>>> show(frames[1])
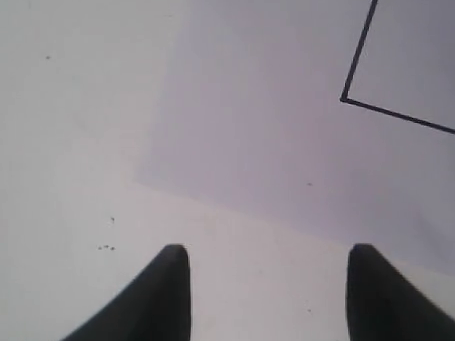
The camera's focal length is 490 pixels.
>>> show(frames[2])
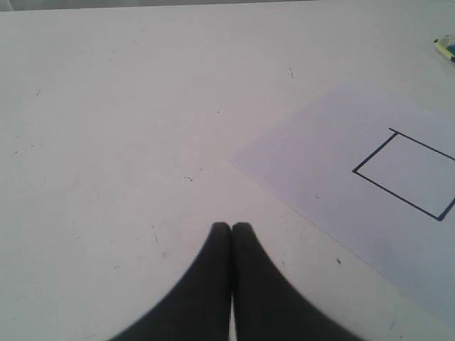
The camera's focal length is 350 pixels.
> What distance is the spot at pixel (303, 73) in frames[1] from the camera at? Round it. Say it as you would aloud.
twenty-seven centimetres
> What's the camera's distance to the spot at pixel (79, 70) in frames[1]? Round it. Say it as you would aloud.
twenty-eight centimetres
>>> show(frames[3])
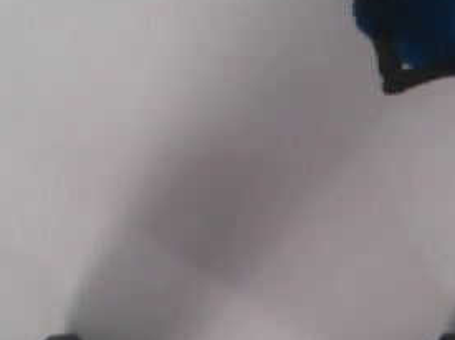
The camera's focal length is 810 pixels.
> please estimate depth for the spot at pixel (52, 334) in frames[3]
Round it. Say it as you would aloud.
twelve centimetres
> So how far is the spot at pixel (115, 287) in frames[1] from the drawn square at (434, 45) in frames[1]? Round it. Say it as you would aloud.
twenty-two centimetres
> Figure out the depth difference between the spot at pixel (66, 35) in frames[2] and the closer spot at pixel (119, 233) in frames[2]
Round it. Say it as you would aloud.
thirty centimetres
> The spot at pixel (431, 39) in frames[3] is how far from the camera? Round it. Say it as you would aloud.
eleven centimetres
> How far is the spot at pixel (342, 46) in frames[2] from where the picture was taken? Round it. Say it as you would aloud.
fifty-two centimetres
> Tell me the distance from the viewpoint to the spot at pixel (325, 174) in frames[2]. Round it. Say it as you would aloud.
thirty-two centimetres
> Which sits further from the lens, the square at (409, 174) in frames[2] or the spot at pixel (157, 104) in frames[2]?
the spot at pixel (157, 104) in frames[2]
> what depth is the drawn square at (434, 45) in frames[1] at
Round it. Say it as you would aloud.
twenty-six centimetres
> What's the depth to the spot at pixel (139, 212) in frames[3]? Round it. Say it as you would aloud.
twelve centimetres
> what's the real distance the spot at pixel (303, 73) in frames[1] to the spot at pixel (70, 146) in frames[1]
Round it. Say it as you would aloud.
fourteen centimetres
